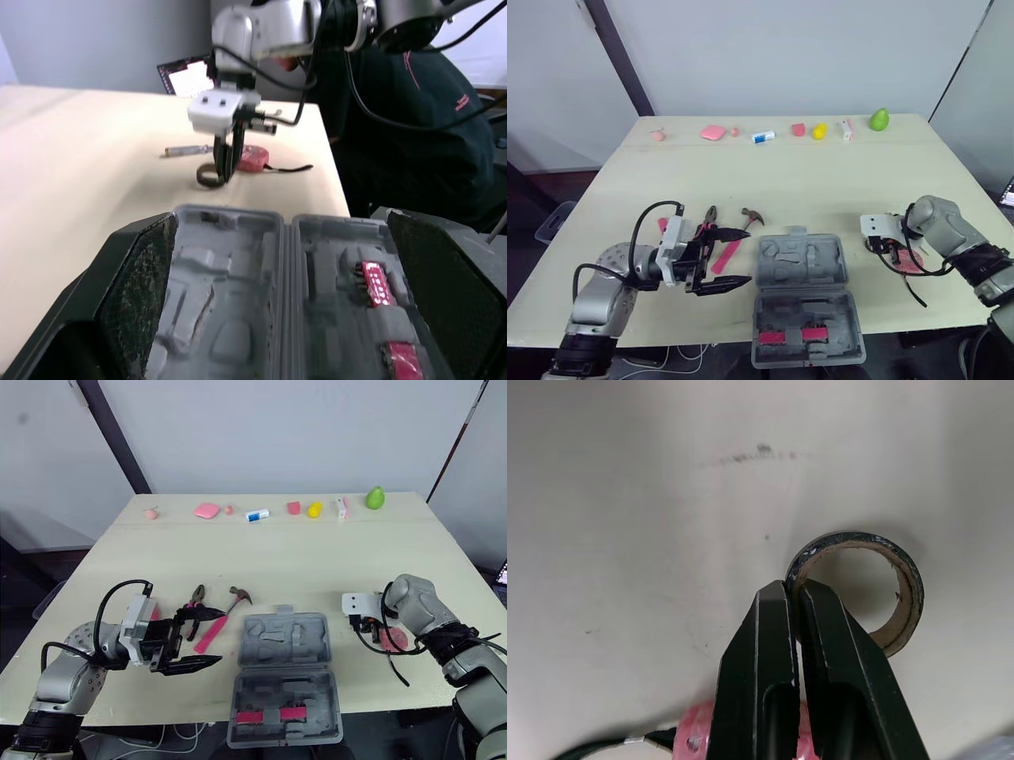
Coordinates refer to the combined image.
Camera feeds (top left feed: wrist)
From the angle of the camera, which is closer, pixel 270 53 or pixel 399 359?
pixel 399 359

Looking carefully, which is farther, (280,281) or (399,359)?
(280,281)

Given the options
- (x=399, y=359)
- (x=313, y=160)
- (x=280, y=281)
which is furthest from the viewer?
(x=313, y=160)

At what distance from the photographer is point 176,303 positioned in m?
0.248

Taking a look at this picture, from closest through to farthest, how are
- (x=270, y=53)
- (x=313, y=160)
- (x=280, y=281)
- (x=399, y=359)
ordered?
(x=399, y=359) < (x=280, y=281) < (x=270, y=53) < (x=313, y=160)

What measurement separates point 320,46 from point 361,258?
8.30 inches

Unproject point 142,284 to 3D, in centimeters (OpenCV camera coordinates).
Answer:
(-2.6, 2.2, 7.2)

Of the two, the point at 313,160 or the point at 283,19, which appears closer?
the point at 283,19

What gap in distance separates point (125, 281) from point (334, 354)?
0.197 m

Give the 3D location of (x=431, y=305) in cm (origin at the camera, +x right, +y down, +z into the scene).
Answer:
(4.4, 2.9, 7.8)

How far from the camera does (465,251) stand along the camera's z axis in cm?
6.7

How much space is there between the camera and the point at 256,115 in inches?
13.37

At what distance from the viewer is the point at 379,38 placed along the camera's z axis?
0.309 metres

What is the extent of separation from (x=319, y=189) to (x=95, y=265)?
0.375 metres

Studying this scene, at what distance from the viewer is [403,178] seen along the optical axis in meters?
0.822

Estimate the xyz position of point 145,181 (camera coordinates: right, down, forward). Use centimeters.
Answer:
(-15.3, -1.3, 43.3)

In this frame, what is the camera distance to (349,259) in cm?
28.6

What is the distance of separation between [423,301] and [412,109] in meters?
0.799

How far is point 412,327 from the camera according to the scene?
8.81 inches

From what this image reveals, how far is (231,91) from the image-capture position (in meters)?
0.336

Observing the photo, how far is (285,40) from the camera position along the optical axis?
0.998 feet

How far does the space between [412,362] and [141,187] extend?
0.355m
